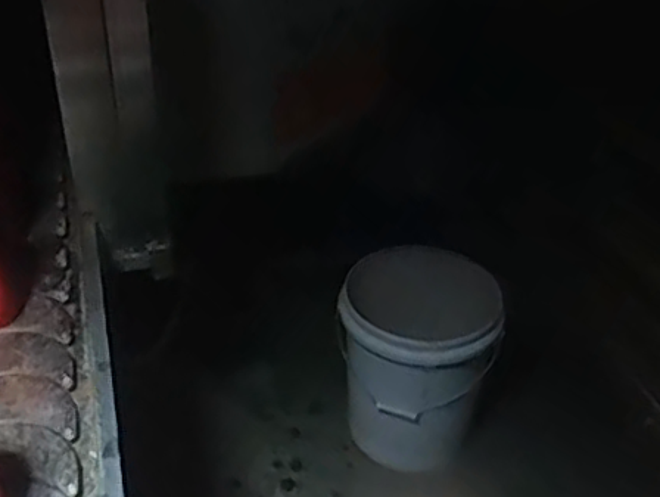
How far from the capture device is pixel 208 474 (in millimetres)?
1575

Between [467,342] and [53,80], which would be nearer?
[53,80]

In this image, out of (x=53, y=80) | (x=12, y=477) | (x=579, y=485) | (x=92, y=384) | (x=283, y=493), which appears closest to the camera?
(x=12, y=477)

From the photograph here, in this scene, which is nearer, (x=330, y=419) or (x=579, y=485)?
(x=579, y=485)

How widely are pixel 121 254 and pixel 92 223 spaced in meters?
0.072

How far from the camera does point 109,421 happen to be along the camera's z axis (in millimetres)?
847

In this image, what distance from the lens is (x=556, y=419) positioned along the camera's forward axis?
1.467 m

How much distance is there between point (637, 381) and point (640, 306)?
0.184 meters

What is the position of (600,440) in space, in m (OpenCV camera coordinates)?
(0.468, 0.332, 1.434)

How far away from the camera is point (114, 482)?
30.87 inches

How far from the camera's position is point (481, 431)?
4.974 ft

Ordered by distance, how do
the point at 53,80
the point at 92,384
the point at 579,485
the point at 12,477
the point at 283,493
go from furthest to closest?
the point at 283,493 > the point at 579,485 > the point at 53,80 > the point at 92,384 > the point at 12,477

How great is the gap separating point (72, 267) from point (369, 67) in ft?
2.384

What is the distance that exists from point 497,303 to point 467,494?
14.51 inches

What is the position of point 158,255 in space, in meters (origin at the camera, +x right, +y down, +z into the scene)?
(-0.250, 0.011, 1.195)

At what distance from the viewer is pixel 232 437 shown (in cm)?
165.7

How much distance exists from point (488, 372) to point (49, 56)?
36.12 inches

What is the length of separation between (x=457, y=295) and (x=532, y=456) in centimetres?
33.4

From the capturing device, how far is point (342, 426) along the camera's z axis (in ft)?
5.644

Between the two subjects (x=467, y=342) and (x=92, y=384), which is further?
(x=467, y=342)

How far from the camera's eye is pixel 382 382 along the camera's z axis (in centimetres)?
155.3

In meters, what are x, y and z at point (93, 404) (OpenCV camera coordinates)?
(-0.252, 0.167, 0.872)

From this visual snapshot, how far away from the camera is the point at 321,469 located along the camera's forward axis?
165.4cm
